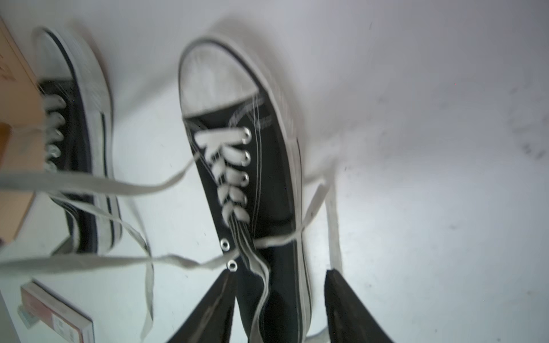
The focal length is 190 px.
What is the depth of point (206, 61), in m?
0.15
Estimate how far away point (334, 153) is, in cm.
15.5
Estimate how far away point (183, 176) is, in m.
0.21
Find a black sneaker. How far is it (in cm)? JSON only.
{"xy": [237, 118], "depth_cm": 14.4}
